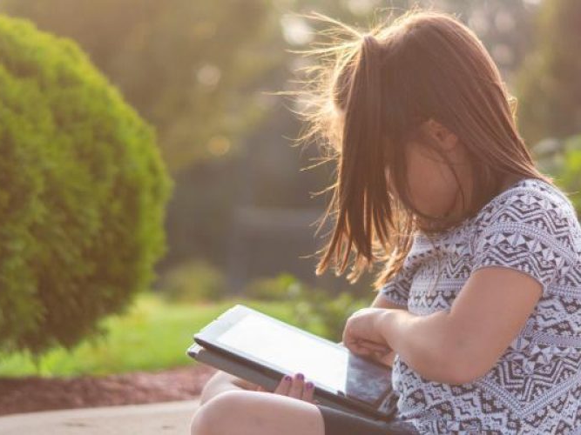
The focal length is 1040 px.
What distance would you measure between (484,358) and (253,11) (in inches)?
487

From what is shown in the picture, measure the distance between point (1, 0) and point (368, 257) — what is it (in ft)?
37.9

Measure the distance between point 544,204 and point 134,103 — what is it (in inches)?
470

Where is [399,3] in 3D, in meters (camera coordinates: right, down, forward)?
(2.31, -4.56, 22.16)

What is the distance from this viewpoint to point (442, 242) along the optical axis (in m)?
2.10

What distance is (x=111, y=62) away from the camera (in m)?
13.2

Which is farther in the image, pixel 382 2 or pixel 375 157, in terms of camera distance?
pixel 382 2

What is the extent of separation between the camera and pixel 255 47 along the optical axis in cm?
1559

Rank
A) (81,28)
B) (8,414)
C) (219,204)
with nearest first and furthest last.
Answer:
1. (8,414)
2. (81,28)
3. (219,204)

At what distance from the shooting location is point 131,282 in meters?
4.34

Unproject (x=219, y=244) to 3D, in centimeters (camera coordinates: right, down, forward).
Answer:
(-146, 54, 2127)

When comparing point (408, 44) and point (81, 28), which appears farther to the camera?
point (81, 28)

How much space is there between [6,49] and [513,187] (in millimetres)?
2558

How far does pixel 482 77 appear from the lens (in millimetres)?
2020

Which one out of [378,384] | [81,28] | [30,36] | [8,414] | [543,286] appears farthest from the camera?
[81,28]

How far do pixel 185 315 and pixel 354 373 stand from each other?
6.14 meters

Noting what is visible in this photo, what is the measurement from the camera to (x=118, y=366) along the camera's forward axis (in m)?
5.49

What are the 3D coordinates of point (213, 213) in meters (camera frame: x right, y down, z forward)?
(-1.57, -0.08, 21.20)

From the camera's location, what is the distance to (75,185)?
3895mm

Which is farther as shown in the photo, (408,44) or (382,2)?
(382,2)

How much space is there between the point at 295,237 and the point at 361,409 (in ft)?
59.1

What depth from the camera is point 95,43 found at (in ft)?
43.5

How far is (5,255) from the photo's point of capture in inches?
141
